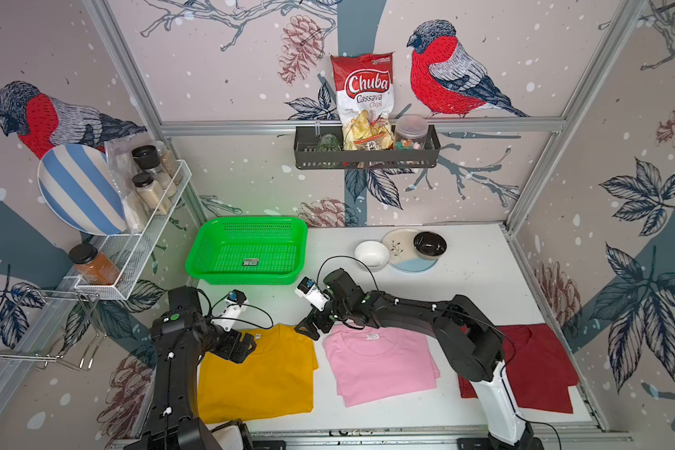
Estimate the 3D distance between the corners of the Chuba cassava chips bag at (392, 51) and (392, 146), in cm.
23.6
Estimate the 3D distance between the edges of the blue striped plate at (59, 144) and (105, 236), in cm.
20.2
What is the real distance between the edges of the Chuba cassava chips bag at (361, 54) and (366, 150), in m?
0.234
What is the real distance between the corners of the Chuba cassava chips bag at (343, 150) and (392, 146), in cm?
14.6
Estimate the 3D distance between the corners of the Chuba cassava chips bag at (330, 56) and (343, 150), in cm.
22.6
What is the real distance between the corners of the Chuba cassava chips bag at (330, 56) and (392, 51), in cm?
17.8
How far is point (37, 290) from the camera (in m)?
0.593
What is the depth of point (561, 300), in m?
1.008
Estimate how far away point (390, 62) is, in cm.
83.9
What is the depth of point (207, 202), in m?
1.182
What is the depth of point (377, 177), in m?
1.146
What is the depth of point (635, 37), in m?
0.742
